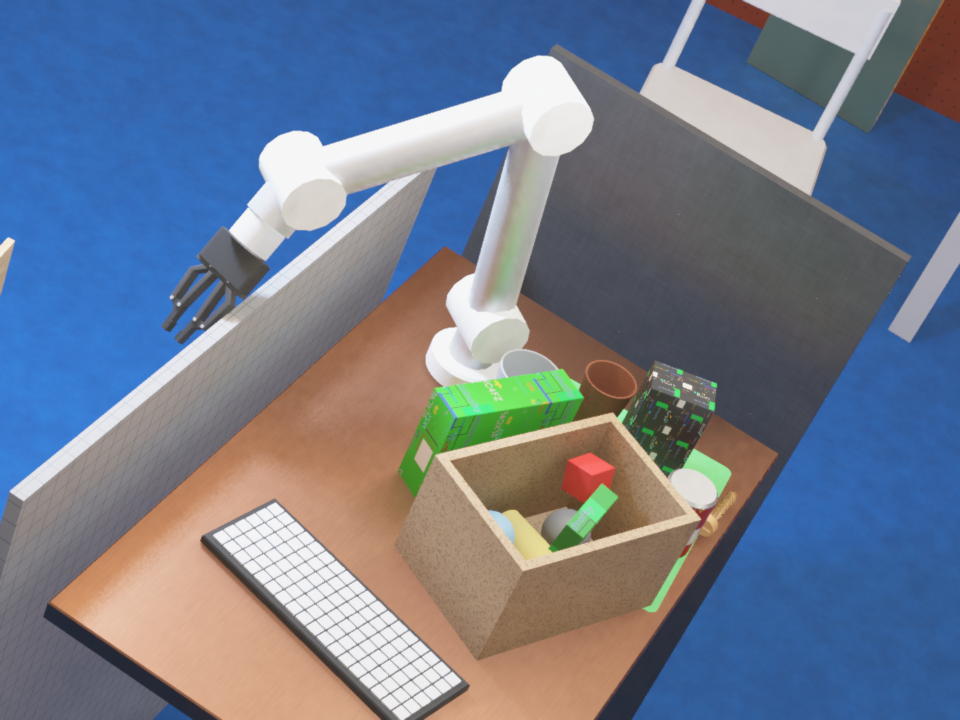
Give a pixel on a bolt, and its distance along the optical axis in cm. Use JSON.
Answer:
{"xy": [717, 514], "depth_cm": 303.1}

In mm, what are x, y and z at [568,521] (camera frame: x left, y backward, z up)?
(-117, -2843, -213)

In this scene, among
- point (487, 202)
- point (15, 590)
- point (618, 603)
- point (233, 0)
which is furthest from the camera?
point (233, 0)

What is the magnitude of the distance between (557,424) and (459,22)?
2968mm

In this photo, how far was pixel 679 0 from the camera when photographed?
20.404ft

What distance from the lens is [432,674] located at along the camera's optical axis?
2630mm

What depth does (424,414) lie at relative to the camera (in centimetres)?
283.4

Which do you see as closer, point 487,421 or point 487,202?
point 487,421

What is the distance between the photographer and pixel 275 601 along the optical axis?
103.74 inches

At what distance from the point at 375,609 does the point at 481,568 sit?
14.4 centimetres

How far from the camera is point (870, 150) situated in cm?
595.0

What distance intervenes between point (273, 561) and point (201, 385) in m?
0.279

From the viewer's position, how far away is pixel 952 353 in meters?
5.336

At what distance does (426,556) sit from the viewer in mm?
2743

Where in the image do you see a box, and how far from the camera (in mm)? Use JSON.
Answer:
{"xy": [584, 519], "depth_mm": 2744}

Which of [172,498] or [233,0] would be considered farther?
[233,0]

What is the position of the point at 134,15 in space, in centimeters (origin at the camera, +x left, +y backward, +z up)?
(83.5, -521.5, 83.3)

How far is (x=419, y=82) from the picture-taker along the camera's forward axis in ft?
17.802

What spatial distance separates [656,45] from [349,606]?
3.574 m
